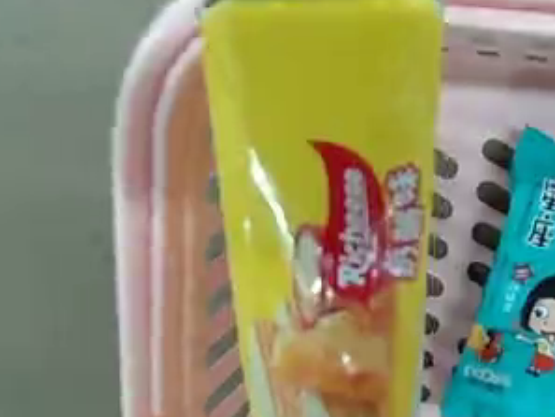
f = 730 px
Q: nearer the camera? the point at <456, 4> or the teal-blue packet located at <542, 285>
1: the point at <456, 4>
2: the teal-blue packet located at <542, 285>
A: 1
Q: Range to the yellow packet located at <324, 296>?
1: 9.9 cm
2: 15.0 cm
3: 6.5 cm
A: 1
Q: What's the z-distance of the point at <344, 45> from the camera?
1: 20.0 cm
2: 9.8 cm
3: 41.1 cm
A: 2
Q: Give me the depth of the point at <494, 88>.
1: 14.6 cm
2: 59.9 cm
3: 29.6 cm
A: 3
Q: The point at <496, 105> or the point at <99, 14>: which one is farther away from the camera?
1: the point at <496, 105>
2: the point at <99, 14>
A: 2
